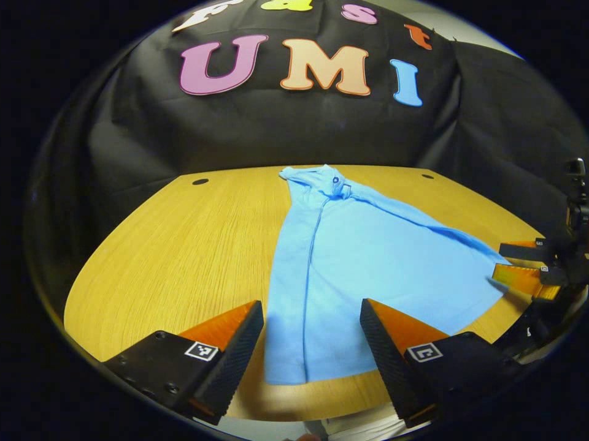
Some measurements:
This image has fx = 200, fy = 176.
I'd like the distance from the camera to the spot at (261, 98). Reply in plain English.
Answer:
The camera is separated from the spot at (261, 98) by 54.5 centimetres.
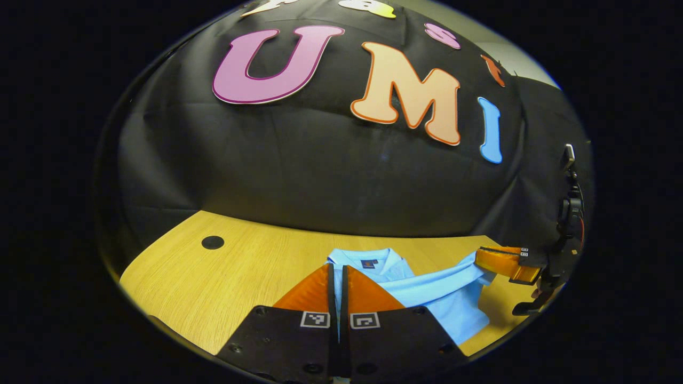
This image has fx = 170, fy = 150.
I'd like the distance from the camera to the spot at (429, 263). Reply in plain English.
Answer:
The camera is separated from the spot at (429, 263) by 33.6 centimetres.
